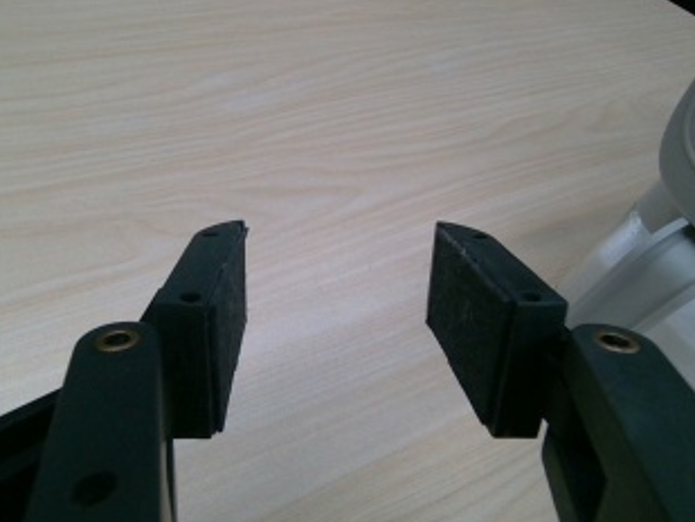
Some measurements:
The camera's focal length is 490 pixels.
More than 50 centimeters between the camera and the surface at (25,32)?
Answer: no
